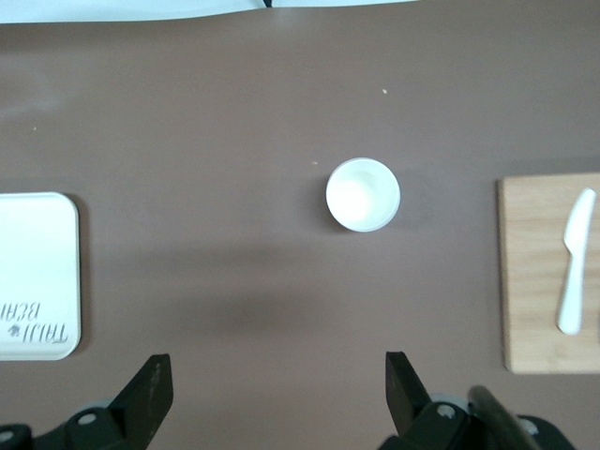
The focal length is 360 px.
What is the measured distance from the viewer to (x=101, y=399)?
481mm

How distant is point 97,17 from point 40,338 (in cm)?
43.9

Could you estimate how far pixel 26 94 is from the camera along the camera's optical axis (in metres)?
0.488

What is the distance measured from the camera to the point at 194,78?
1.556ft

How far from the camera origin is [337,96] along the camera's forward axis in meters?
0.463

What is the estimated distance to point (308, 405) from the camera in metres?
0.464

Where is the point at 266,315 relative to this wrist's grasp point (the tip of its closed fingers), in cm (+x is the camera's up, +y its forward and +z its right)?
(-5.5, 30.4, -3.5)

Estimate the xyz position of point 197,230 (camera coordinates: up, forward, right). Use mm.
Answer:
(-5, 474, -137)

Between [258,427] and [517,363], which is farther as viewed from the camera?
[258,427]

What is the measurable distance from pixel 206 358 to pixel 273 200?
22.5 cm

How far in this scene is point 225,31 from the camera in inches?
18.58

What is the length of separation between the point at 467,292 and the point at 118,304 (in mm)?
453

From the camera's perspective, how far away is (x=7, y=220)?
0.485 meters

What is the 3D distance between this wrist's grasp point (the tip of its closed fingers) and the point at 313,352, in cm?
31.8

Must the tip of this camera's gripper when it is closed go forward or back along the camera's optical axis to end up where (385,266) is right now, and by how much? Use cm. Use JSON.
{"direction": "forward", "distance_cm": 29.5}

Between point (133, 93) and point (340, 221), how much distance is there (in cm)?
32.4

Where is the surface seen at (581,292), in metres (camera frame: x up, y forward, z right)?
(-0.079, 0.431, 0.335)

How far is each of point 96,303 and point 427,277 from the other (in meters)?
0.435

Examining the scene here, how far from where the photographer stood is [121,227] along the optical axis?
1.575 feet

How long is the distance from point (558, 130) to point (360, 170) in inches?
10.17

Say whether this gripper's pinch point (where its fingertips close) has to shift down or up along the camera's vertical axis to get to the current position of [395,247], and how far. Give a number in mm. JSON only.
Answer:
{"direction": "up", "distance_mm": 33}

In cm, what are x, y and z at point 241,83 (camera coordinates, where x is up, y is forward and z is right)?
(18.6, 47.0, -7.9)

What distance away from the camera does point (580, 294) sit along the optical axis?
0.431 metres
